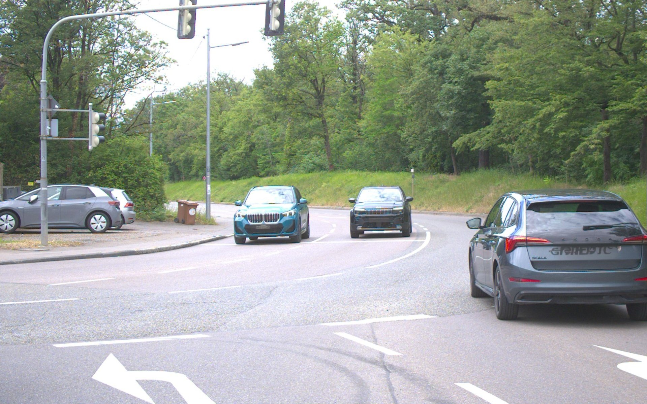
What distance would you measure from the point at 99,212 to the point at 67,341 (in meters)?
25.5

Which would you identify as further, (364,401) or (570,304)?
(570,304)

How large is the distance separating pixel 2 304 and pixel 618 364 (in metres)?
5.38

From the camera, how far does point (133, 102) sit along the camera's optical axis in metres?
45.9

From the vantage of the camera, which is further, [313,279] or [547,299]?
[313,279]

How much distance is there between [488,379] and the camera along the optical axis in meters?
8.88

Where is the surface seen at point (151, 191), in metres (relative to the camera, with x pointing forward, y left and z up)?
(47.16, 6.93, 0.26)

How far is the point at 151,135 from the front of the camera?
154 ft

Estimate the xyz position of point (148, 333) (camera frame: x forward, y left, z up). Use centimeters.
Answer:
(1168, 175, -137)

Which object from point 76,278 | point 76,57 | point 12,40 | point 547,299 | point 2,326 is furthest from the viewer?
point 76,57

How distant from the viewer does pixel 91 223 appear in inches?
1419

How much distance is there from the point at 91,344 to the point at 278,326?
2.21m

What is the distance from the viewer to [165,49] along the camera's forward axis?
5043 centimetres

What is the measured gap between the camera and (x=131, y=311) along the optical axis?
44.9 ft

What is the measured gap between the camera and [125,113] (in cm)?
4617

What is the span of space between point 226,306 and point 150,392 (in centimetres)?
624

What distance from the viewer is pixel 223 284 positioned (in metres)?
17.8

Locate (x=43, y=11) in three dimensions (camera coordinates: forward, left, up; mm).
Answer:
(45340, 10919, 7281)

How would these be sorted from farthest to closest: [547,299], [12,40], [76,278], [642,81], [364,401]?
[12,40] → [642,81] → [76,278] → [547,299] → [364,401]

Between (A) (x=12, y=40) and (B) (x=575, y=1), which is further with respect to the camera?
(B) (x=575, y=1)

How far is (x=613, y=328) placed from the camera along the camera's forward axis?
12.4 m

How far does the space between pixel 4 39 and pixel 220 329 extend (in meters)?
36.4

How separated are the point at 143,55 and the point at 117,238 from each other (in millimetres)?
17955
